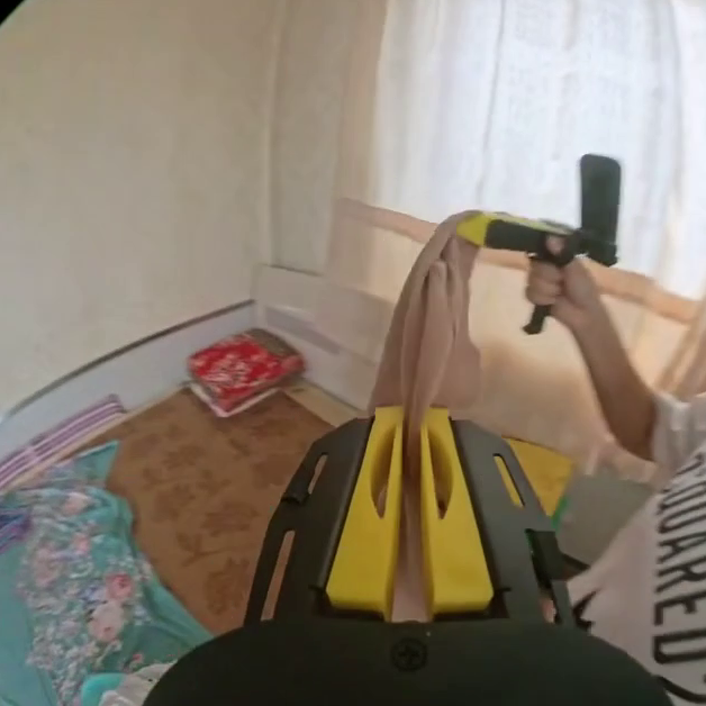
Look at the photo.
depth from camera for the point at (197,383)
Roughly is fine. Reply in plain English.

2.6 meters or so.

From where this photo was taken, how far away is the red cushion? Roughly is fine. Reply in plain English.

That's 2.5 meters.

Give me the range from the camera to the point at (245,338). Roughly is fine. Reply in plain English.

2.9 meters from the camera.

